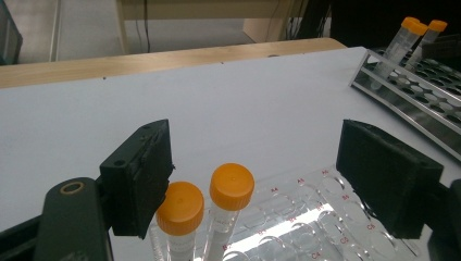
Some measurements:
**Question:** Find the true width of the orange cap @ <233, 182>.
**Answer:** ~0.020 metres

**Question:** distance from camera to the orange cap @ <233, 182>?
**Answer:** ~0.111 metres

